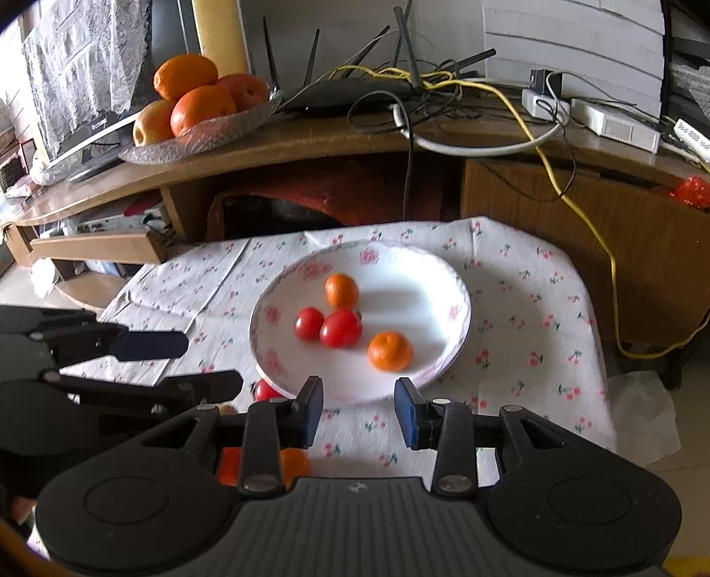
What does the white flowered bowl measure across? Answer in millimetres.
180 millimetres
From the camera's point of view, is the red tomato near (341, 329) or the power strip near (563, 111) farther away?
the power strip
Is the red tomato near (341, 329) more than 20 millimetres wide, edge to edge? Write 1 for yes and 0 for no.
1
